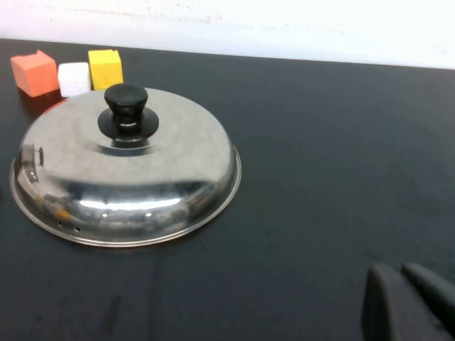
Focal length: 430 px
Not the length, the width: how wide is the black knob @ (126, 121)?
(A) 82mm (B) 26mm (C) 47mm
C
So how far away from us is the lid @ (126, 174) in this picture?
(A) 605mm (B) 356mm
B
What's the 3D distance the lid @ (126, 174) to the black knob @ (126, 121)?
(A) 54mm (B) 25mm (C) 117mm (D) 12mm
A
